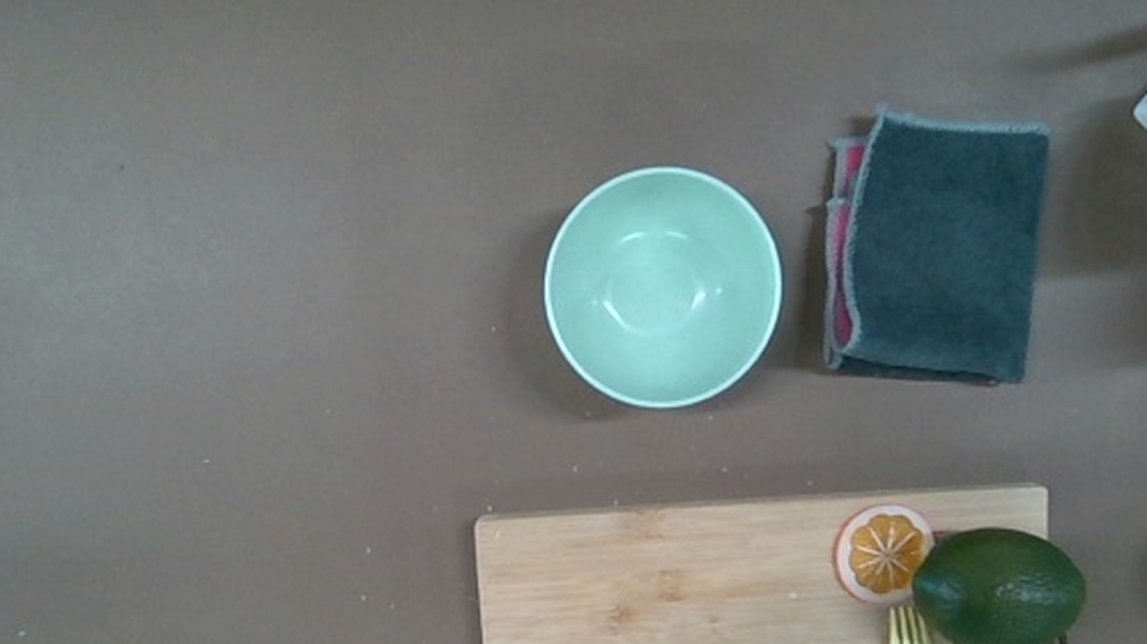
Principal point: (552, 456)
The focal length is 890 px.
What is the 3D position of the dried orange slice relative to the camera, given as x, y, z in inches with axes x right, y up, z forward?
(7.4, -1.8, 19.8)
